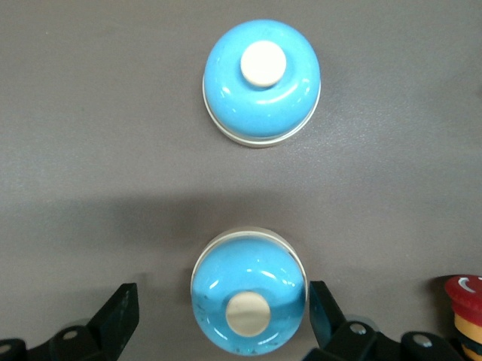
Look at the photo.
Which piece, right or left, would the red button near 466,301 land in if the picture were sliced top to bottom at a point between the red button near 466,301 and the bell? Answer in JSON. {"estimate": "right"}
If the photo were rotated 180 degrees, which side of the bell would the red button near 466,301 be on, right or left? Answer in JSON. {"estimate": "left"}
